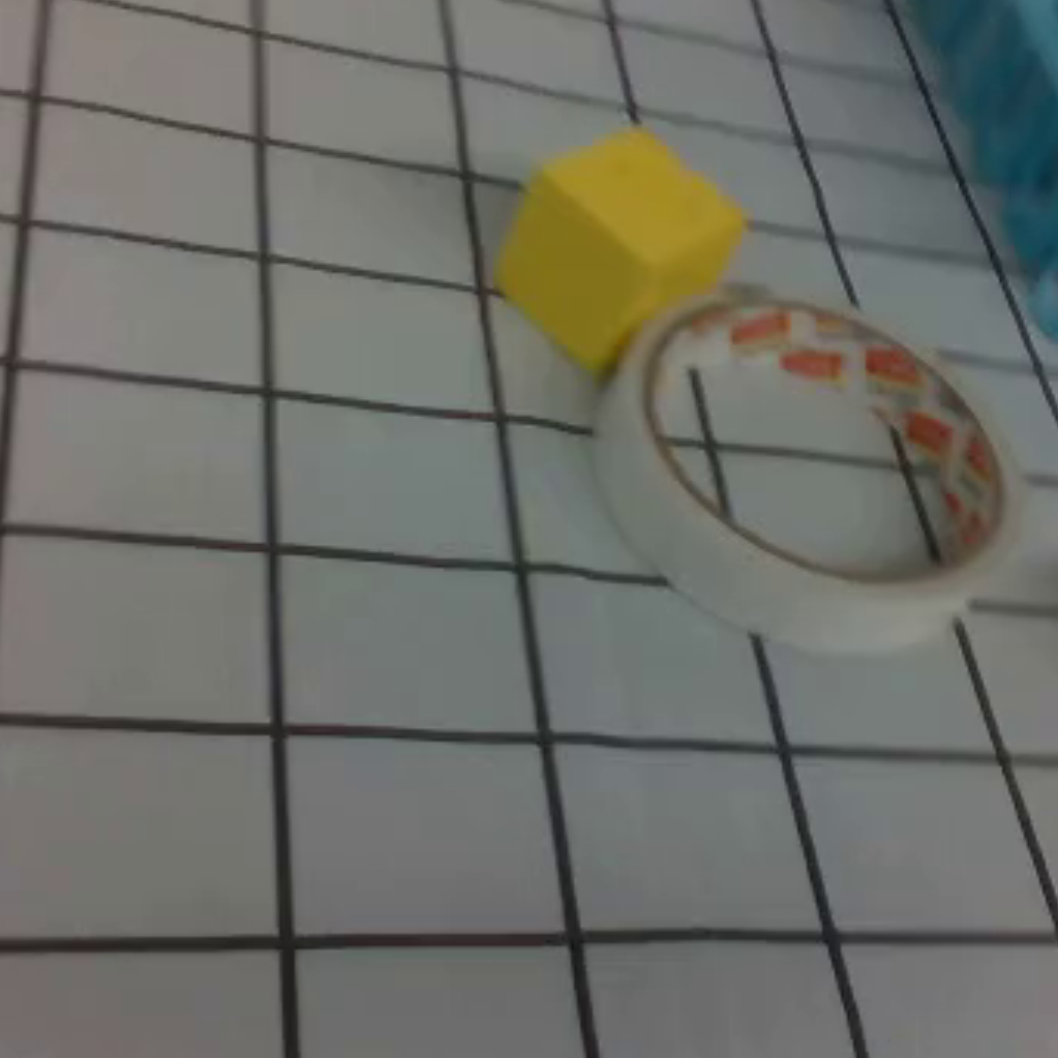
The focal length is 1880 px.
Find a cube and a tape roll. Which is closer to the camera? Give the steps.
Cube: pixel (625, 231), depth ≈ 39.1 cm
Tape roll: pixel (805, 603), depth ≈ 35.3 cm
Comparison: 35.3 < 39.1
Closer: tape roll
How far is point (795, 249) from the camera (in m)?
0.453
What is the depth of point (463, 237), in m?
0.419
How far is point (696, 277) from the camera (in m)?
0.410
